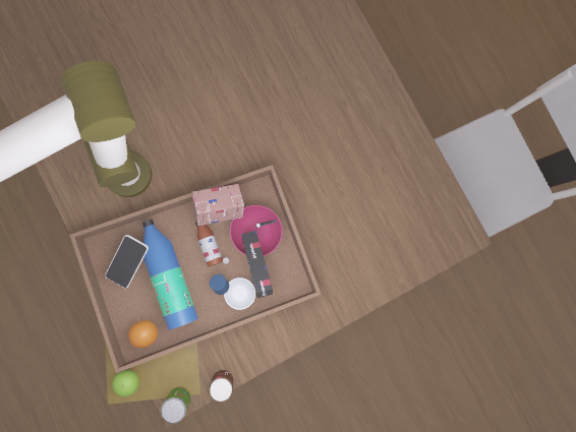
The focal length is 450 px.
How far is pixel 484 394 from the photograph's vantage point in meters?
2.141

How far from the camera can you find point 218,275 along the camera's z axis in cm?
126.6

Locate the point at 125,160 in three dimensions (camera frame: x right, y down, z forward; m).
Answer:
(-0.408, -0.140, 1.118)

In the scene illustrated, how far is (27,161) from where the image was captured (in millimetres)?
844

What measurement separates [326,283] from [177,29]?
915 millimetres

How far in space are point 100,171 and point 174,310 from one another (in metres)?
0.415

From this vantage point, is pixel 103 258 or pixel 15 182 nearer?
pixel 103 258

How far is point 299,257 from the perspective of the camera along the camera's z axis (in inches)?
53.22

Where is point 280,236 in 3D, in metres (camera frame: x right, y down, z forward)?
(-0.023, 0.060, 1.304)

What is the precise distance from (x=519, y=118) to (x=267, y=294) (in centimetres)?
184.2

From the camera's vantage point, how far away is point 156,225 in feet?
4.328

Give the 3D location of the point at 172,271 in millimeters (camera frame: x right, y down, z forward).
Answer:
(-320, 156, 1228)

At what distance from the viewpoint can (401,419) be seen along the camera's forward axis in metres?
2.084

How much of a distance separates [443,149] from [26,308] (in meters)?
1.919

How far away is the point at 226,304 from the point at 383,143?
0.699 metres

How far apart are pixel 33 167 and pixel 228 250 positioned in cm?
128.6

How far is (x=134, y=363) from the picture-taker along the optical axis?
1.193 meters

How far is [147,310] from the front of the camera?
1.284 meters

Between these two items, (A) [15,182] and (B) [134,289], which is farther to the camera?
(A) [15,182]

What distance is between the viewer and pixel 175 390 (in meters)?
1.222
